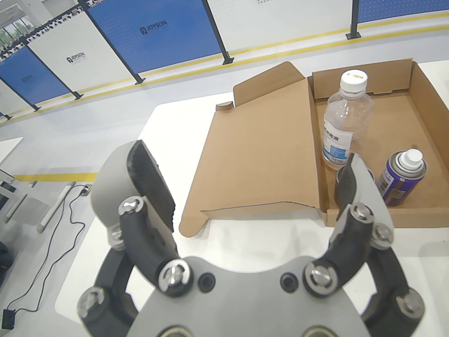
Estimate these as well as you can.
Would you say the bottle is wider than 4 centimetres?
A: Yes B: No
A: Yes
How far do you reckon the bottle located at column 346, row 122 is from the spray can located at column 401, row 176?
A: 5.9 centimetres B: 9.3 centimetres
B: 9.3 centimetres
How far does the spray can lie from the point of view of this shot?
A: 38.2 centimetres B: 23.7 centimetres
B: 23.7 centimetres
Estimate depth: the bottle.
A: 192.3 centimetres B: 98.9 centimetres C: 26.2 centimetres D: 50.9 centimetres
C: 26.2 centimetres
